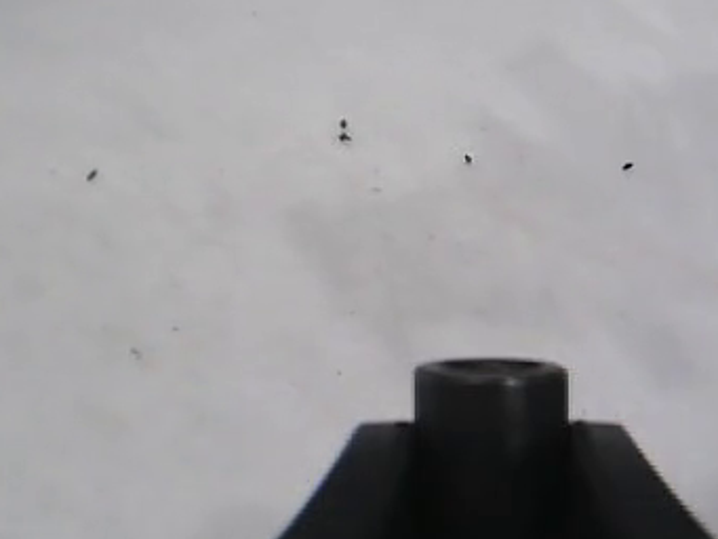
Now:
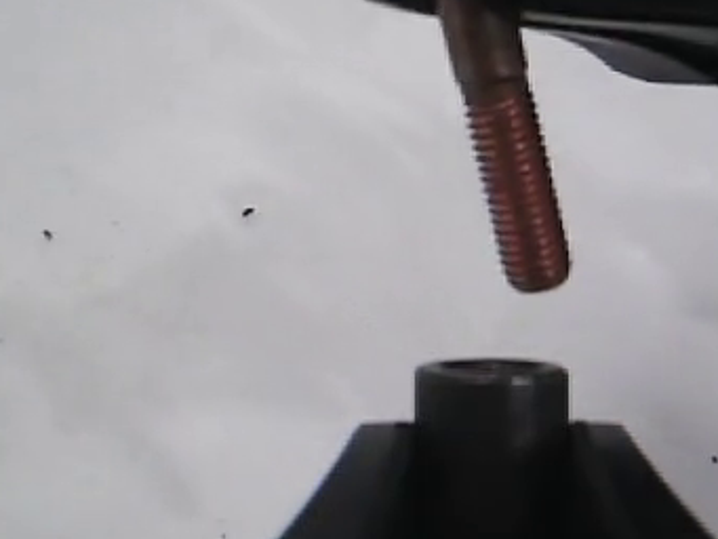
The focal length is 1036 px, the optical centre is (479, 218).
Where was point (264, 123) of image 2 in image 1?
[653, 99]
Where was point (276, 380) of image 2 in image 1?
[664, 315]
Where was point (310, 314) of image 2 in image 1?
[693, 267]
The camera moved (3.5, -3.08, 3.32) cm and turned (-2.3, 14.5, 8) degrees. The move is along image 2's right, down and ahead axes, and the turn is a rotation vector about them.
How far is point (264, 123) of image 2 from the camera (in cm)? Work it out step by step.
In image 1: (653, 99)
Lens distortion: small
With the camera's turn undone = (653, 99) rotated by (2.3, -14.5, -8) degrees = (369, 53)
Disparity in x = 369 - 264 = 105 px
Pixels from centre = 369 - 479 = -110 px
Depth = (focal length * move right - pixels from centre * move ahead) / disparity = (1036 * 3.5 - (-110) * 3.32) / 105 = (3626 - (-365.2)) / 105 = 3991.2 / 105 = 38.0 cm
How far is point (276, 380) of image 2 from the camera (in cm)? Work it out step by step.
In image 1: (664, 315)
Lens distortion: small
With the camera's turn undone = (664, 315) rotated by (2.3, -14.5, -8) degrees = (409, 264)
Disparity in x = 409 - 276 = 133 px
Pixels from centre = 409 - 479 = -70 px
Depth = (focal length * move right - pixels from centre * move ahead) / disparity = (1036 * 3.5 - (-70) * 3.32) / 133 = (3626 - (-232.4)) / 133 = 3858.4 / 133 = 29.0 cm
